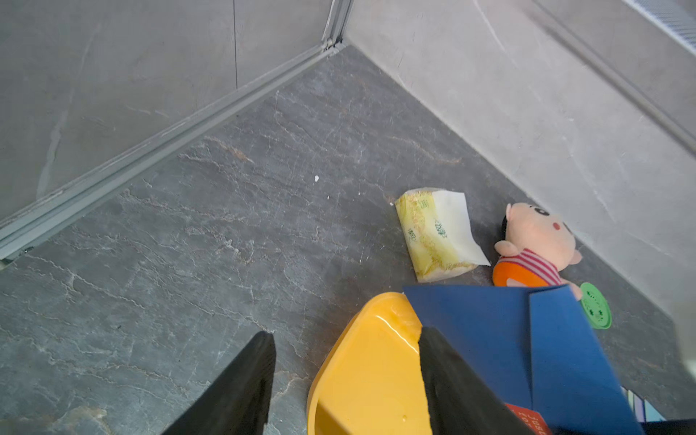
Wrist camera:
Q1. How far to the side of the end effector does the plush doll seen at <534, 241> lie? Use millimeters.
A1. right 297 mm

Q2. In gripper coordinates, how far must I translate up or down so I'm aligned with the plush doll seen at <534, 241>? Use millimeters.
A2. down 131 mm

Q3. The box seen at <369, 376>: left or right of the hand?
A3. right

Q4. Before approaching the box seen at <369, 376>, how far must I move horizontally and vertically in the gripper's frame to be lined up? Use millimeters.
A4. right 26 mm and down 208 mm

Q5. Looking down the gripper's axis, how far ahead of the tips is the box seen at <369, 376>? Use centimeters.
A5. 11.0 cm

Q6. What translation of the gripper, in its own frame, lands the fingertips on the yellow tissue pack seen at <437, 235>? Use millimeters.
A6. right 129 mm, down 104 mm and forward 234 mm

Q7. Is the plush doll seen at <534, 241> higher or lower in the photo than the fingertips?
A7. higher

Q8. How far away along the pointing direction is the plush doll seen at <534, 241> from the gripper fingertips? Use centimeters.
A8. 26.1 cm

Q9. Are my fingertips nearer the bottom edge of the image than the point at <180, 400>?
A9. no

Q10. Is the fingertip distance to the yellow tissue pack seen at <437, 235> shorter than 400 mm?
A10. yes

